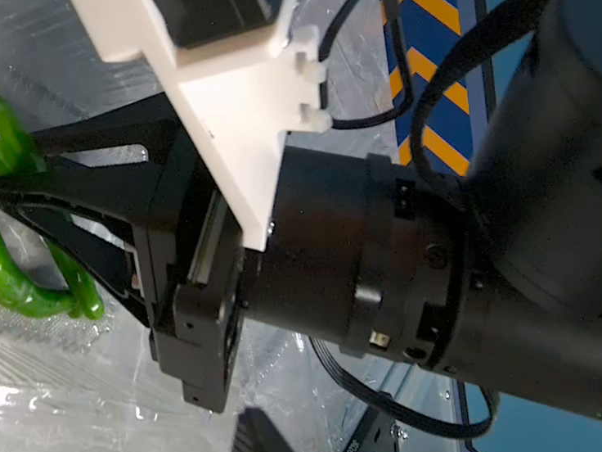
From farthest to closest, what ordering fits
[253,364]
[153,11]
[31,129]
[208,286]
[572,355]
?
1. [253,364]
2. [31,129]
3. [572,355]
4. [208,286]
5. [153,11]

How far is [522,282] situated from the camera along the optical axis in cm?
16.8

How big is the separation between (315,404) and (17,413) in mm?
293

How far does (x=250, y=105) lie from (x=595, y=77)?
0.223 feet

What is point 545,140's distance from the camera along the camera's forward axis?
14.0cm

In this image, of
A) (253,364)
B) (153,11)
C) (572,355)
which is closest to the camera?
(153,11)

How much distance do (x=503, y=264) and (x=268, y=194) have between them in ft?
0.198

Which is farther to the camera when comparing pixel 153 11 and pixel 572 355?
pixel 572 355

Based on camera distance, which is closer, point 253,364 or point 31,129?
point 31,129

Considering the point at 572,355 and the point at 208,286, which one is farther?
the point at 572,355

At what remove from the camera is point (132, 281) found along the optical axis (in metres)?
0.199

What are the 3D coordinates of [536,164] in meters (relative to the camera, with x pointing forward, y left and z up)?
(0.145, -0.049, 0.014)

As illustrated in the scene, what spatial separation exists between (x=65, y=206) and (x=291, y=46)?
10.5cm

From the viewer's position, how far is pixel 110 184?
18.2 cm

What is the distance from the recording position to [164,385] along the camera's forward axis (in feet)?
1.018

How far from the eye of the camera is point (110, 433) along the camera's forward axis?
0.274 m

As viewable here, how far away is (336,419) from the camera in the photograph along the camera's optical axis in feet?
1.722

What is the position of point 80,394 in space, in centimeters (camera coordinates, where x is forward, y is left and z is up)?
(25.3, 10.2, -7.5)

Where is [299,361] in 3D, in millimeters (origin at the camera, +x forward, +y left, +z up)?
(458, 7, -93)

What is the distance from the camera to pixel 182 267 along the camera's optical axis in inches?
6.86

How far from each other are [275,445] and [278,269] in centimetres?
9.4

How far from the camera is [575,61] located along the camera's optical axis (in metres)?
0.128

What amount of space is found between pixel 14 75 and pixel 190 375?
5.18 inches
